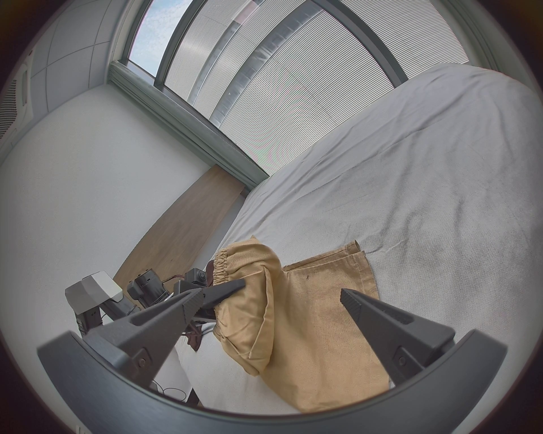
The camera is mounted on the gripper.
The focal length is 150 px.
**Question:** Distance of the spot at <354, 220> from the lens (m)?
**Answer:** 0.298

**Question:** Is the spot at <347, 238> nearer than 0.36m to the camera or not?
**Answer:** yes

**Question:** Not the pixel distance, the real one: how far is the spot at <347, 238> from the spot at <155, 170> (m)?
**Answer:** 1.453

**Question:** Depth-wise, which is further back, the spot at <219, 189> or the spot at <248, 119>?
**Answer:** spot at <219, 189>

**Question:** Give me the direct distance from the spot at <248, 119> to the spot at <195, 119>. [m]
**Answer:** 0.498

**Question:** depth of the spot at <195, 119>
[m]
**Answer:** 1.100

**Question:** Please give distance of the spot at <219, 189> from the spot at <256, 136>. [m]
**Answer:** 0.593

